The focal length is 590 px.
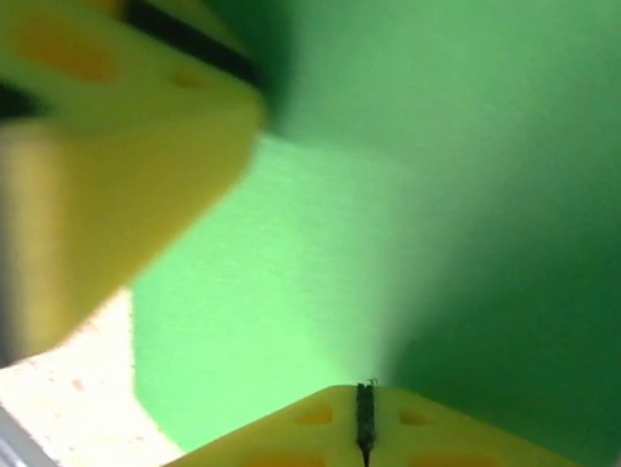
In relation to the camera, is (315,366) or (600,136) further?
(315,366)

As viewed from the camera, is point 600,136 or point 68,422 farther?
point 68,422

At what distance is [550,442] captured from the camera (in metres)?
0.083

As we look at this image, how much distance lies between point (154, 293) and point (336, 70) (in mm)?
77

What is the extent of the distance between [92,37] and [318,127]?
0.108 ft

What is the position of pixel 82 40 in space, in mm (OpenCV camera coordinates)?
(-25, -21, 66)

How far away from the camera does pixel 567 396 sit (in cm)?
7.8

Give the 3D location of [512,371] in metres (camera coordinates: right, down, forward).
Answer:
(0.028, 0.019, 0.082)

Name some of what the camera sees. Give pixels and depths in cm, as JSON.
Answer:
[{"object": "paper", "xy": [511, 102], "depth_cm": 6.6}]

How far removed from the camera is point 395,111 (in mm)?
76

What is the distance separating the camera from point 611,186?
63 millimetres

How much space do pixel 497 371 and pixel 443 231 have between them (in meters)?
0.022

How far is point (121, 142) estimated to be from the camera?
59 mm

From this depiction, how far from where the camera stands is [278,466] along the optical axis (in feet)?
0.240

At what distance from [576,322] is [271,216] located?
0.167 feet

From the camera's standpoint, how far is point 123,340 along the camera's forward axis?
15.6 centimetres

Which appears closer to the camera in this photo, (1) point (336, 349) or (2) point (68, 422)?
(1) point (336, 349)

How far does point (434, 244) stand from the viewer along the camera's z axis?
0.267 ft
